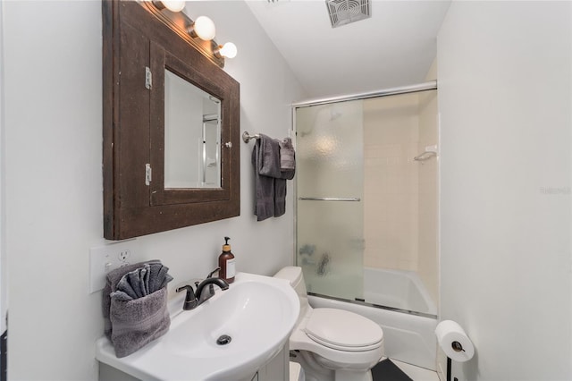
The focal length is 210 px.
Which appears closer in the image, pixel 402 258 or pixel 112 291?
pixel 112 291

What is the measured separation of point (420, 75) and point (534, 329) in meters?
2.14

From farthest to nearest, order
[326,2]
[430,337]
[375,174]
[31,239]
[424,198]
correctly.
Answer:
[375,174]
[424,198]
[430,337]
[326,2]
[31,239]

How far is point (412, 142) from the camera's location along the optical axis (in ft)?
7.77

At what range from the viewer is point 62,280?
538 mm

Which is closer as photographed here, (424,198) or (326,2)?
(326,2)

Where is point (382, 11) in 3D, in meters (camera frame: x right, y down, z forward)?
(0.59, -1.09, 1.30)

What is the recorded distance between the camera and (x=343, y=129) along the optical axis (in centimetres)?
187

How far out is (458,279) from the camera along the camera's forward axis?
121 centimetres

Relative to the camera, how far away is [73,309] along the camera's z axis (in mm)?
559

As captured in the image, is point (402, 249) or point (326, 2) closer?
point (326, 2)

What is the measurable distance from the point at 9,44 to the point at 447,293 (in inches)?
83.7

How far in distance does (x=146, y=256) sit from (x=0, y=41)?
617 mm

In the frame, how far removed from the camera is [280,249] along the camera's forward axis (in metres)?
1.71

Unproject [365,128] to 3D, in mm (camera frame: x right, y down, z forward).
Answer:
(963, -756, 2594)

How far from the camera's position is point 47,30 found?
517 mm

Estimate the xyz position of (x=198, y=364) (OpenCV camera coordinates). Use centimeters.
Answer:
(-22, 43, 53)

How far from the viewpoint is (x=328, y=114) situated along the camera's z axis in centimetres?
191

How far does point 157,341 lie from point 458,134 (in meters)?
1.62

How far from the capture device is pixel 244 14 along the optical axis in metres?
1.25

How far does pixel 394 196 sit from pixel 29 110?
2.72m

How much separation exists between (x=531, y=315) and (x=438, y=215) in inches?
37.8

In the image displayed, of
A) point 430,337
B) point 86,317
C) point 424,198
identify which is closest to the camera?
point 86,317
